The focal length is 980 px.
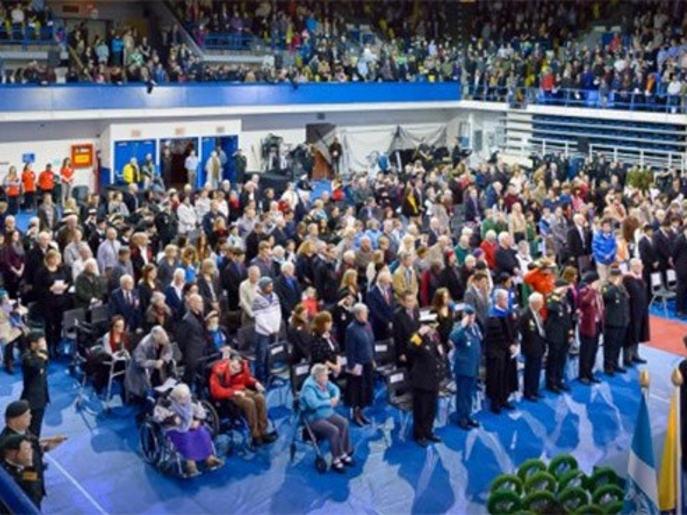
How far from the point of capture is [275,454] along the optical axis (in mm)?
10994

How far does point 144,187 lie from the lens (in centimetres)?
2692

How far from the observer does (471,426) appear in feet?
39.1

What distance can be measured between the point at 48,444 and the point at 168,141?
73.5ft

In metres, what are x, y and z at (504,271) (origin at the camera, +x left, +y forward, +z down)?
(-2.69, 16.31, 0.23)

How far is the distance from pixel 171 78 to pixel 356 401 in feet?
69.5

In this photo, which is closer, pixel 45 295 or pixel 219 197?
pixel 45 295

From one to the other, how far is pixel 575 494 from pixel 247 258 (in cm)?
952

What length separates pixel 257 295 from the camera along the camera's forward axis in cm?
1277

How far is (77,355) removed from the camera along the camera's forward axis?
44.0 ft

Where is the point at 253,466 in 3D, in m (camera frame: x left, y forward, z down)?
(0.98, 10.64, 2.27)

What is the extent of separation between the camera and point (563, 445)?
11440 millimetres

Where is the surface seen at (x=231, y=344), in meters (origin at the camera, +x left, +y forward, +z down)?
(1.49, 13.05, 1.15)

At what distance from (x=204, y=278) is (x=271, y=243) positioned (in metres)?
2.83

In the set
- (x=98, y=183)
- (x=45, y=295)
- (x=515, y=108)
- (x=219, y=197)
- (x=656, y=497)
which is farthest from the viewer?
(x=515, y=108)

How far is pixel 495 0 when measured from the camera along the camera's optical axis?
136 ft

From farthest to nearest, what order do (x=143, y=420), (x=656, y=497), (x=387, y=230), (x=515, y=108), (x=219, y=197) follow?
(x=515, y=108), (x=219, y=197), (x=387, y=230), (x=143, y=420), (x=656, y=497)

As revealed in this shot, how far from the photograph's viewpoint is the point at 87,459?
10736 millimetres

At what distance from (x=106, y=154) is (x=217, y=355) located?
729 inches

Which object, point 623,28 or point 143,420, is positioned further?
point 623,28

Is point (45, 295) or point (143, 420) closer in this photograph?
point (143, 420)

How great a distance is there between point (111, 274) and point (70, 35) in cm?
1948

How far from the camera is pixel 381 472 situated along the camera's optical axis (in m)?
10.6
